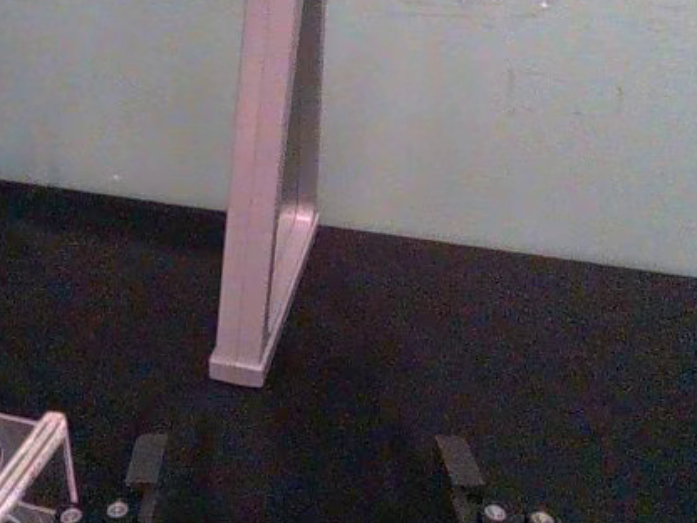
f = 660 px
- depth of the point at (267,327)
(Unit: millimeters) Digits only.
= 304
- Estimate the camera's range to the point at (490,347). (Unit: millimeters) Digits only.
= 351
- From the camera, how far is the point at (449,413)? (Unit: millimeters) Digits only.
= 304
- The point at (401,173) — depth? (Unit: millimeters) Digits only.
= 436
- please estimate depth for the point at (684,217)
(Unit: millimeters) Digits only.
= 432
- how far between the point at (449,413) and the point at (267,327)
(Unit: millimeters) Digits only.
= 91
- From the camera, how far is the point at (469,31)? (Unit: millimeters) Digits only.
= 392
